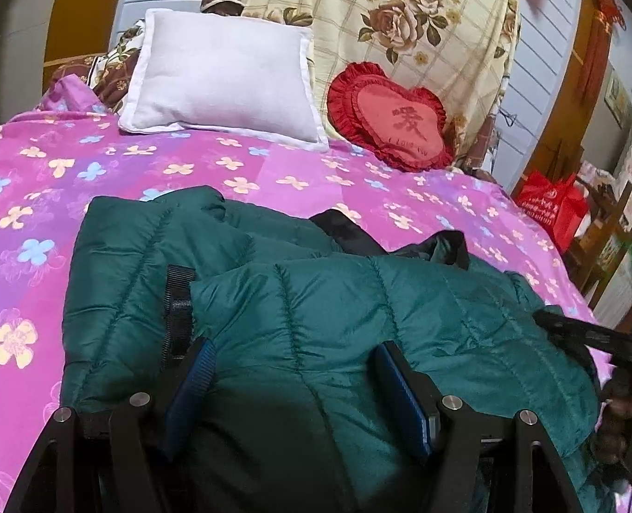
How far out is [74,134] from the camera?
32.4cm

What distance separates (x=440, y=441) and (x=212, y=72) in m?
0.589

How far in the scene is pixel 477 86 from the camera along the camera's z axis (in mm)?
710

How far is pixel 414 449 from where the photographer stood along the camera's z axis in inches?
2.48

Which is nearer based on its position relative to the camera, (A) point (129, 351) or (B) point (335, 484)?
(B) point (335, 484)

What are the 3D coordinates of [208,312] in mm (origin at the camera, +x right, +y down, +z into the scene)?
(-43, 22, 107)

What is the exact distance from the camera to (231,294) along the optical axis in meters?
0.111

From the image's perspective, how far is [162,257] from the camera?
4.98 inches

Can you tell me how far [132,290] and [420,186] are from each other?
1.932 ft

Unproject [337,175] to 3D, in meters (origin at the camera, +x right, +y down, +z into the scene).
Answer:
(0.036, -0.129, 0.446)

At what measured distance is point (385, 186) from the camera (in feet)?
1.590

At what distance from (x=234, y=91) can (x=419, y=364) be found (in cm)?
53.0

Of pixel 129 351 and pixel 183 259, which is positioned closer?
pixel 129 351

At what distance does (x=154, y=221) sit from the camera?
137mm

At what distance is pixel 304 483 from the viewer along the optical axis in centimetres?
6.2

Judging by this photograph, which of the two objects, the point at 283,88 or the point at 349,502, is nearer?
the point at 349,502

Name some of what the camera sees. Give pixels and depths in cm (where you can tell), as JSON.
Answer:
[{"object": "red bag", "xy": [553, 205]}, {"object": "wooden chair", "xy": [609, 242]}, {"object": "cream rose-print quilt", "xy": [414, 20]}, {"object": "white pillow", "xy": [224, 75], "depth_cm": 44.4}, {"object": "red heart cushion", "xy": [391, 117], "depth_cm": 75.7}, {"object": "collar", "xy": [345, 233], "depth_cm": 23.7}]

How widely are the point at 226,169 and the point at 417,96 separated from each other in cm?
78.4
